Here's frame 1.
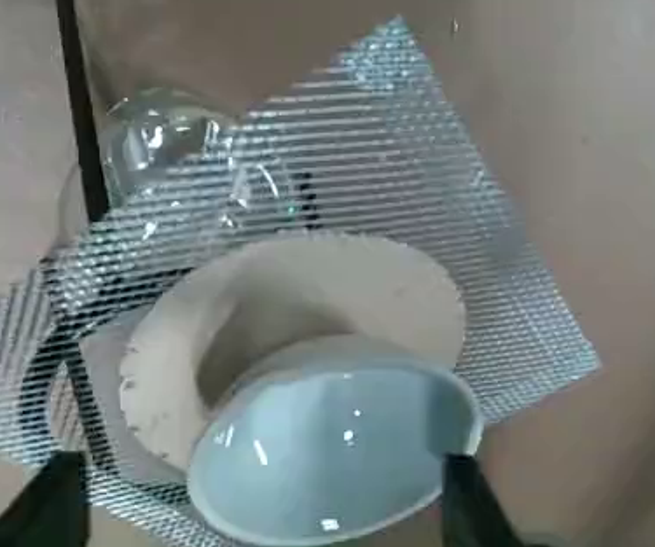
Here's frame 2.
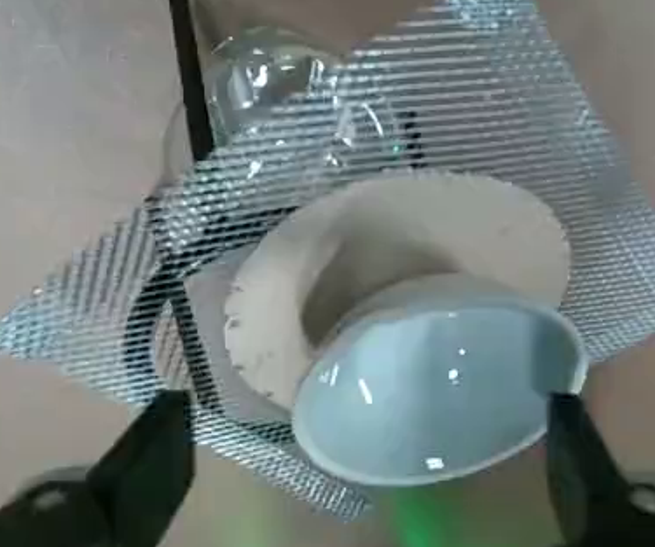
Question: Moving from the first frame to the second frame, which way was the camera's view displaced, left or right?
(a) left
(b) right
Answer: (a)

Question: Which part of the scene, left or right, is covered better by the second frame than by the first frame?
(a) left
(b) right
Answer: (a)

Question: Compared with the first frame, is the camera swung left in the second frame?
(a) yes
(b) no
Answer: (a)

